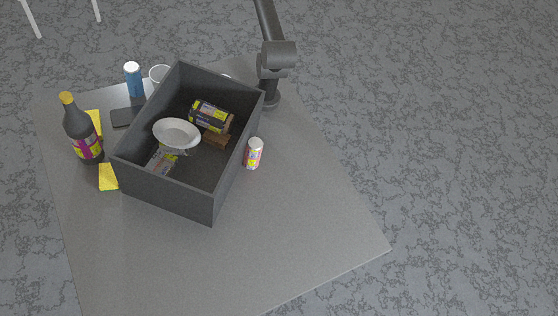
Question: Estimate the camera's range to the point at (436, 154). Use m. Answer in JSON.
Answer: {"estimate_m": 2.59}

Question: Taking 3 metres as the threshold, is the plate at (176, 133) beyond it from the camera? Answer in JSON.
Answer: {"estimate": false}

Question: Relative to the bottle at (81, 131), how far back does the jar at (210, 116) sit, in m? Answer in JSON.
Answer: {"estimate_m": 0.18}

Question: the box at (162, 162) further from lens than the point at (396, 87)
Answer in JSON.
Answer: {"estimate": false}

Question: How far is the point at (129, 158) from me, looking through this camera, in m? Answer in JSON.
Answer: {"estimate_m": 1.16}

